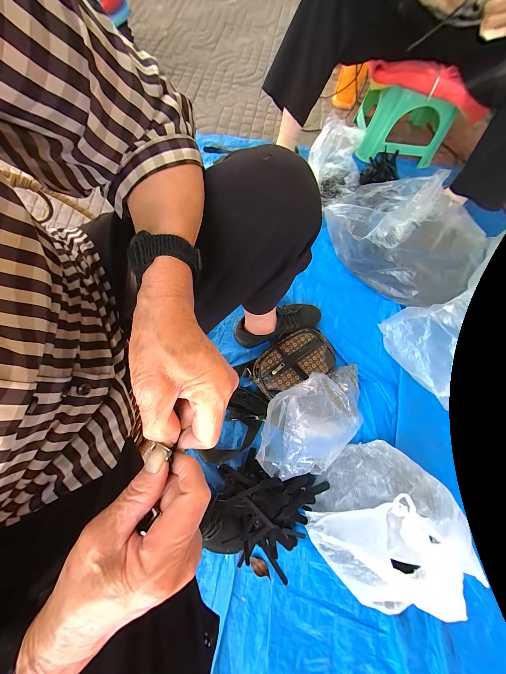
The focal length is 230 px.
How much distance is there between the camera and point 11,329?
140 millimetres

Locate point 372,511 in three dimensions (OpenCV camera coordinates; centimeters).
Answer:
(25.2, 36.8, 48.7)

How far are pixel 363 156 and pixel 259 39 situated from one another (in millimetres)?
761

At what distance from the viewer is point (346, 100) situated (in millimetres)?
839

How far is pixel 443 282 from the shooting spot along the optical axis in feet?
2.017

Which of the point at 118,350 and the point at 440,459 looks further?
the point at 440,459

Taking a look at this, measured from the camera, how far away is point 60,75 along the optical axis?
140 mm

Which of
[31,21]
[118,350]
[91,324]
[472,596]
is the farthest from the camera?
[472,596]

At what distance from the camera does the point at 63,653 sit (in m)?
0.128

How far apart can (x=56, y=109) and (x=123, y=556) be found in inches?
11.05

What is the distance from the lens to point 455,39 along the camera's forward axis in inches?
20.01

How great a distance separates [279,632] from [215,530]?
0.252 m

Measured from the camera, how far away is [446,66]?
55.6cm

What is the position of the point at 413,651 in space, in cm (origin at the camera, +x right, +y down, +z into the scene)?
(32.1, 62.8, 46.3)

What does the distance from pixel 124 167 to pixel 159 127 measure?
4.4cm

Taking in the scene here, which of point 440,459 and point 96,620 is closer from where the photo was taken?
point 96,620

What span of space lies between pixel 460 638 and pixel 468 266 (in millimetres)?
836

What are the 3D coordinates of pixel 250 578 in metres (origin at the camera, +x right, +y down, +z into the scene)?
(-0.007, 0.551, 0.529)

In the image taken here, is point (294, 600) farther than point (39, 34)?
Yes

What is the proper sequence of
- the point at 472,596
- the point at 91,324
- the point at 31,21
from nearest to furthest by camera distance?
the point at 31,21 → the point at 91,324 → the point at 472,596

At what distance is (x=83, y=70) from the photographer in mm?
146

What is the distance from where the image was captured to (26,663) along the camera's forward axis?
12.8 cm

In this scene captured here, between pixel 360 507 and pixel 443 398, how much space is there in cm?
32.3
